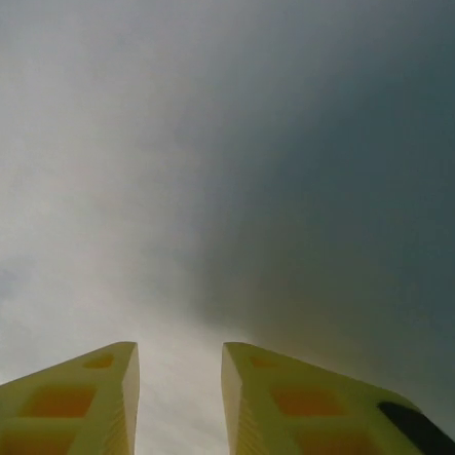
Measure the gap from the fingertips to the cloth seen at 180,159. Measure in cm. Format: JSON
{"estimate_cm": 5.2}

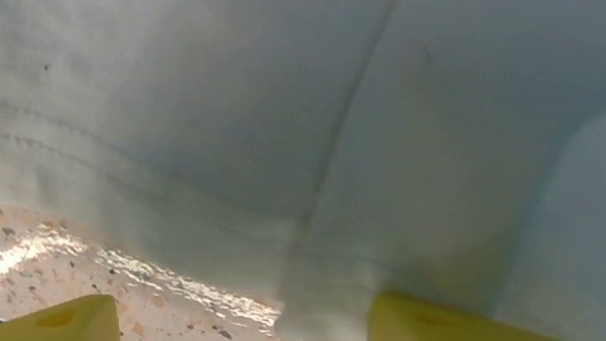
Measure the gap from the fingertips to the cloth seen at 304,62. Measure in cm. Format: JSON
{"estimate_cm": 4.9}

